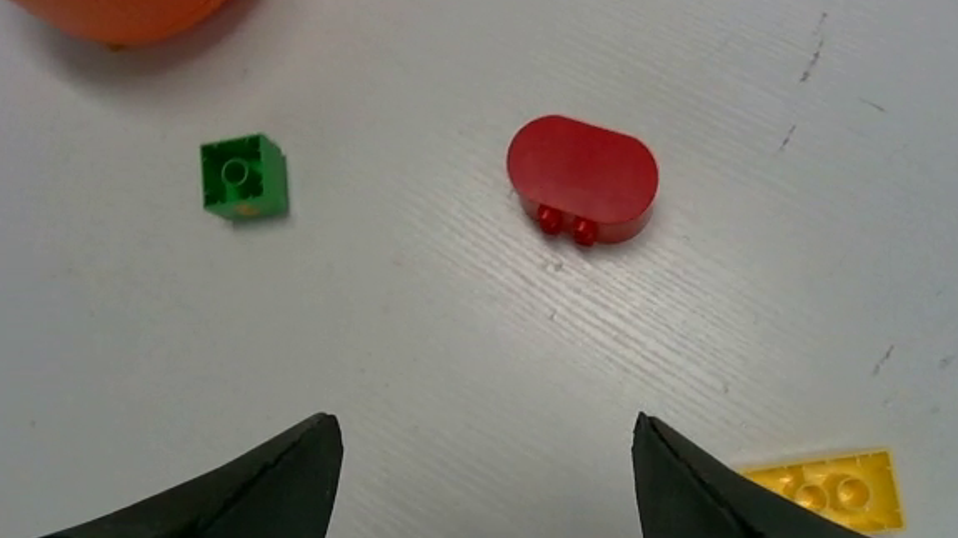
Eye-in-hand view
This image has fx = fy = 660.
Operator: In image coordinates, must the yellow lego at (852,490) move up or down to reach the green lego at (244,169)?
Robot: Up.
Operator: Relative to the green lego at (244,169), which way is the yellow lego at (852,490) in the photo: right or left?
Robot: Right.
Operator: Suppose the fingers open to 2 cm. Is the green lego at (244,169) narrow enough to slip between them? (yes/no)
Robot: No.
